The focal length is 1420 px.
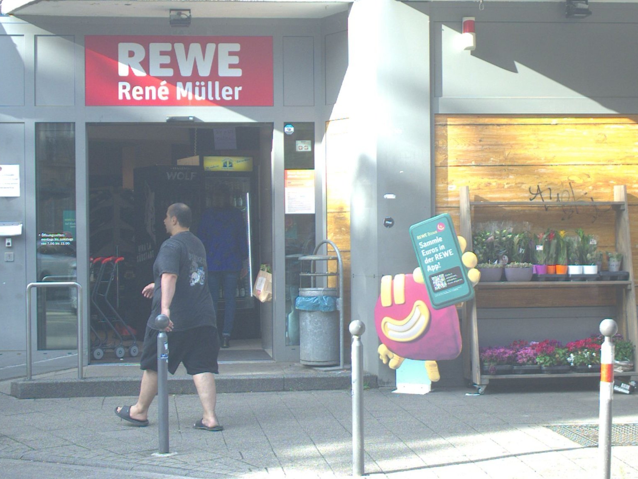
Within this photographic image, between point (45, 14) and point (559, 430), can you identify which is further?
point (45, 14)

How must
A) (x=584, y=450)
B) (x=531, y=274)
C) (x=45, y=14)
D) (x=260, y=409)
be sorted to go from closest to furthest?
(x=584, y=450)
(x=260, y=409)
(x=531, y=274)
(x=45, y=14)

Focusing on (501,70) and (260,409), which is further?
(501,70)

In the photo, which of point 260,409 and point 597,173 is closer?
point 260,409

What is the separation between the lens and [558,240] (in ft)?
41.3

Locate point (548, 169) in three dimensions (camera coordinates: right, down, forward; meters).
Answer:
(2.07, -0.63, 12.90)

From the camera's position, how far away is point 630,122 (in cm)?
1296

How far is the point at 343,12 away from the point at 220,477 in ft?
18.8

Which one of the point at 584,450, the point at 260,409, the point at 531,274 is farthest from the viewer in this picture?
the point at 531,274

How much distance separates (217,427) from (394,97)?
3.69 metres

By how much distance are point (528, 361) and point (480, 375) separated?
46cm

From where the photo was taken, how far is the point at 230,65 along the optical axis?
1364 cm

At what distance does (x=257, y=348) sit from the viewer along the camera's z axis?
15.4 m

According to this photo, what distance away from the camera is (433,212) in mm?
12694

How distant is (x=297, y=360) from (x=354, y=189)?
174 cm

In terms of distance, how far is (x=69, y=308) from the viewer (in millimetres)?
13456

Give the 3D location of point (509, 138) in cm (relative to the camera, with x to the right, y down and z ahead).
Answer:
(172, -91, 1286)

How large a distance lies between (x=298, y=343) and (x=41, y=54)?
368cm

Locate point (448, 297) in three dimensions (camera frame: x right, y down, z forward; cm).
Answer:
(112, 49, 1234)

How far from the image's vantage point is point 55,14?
13.4m

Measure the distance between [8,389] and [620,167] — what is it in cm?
592

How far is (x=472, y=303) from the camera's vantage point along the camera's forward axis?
12304 millimetres

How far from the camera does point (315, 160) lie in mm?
13721
